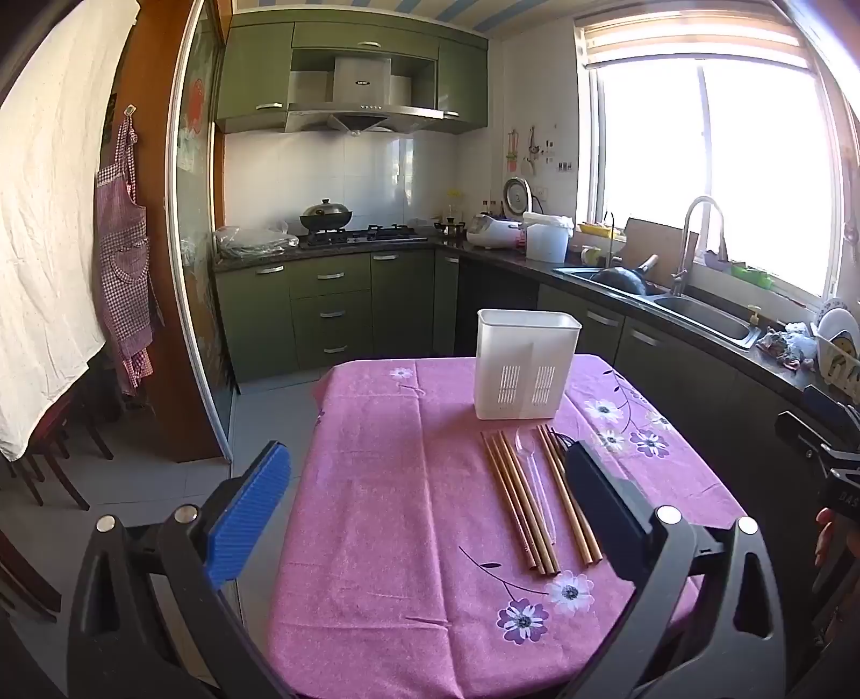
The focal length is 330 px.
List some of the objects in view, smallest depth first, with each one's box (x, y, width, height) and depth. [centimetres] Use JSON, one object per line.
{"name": "wooden chopstick", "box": [544, 426, 59, 138], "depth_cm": 27.2}
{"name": "wooden chopstick", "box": [538, 425, 56, 141], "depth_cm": 27.9}
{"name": "wooden chopstick", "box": [481, 433, 57, 136], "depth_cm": 28.9}
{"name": "wooden chopstick", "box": [496, 432, 64, 143], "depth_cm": 30.2}
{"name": "clear plastic spoon", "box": [514, 429, 42, 116], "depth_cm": 37.2}
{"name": "white plastic container", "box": [474, 309, 108, 111], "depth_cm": 44.5}
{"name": "silver faucet", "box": [671, 195, 57, 101], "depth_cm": 99.1}
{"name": "black wok", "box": [591, 254, 67, 42], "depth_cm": 104.2}
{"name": "wooden cutting board", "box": [621, 218, 77, 70], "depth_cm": 120.7}
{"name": "white plastic bucket", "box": [526, 223, 45, 40], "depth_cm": 136.8}
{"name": "range hood", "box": [285, 56, 160, 77], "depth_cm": 151.7}
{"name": "white rice cooker", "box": [466, 213, 56, 36], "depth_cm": 158.7}
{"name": "black wok", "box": [300, 199, 53, 34], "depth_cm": 171.0}
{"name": "gas stove", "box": [302, 224, 125, 24], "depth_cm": 204.7}

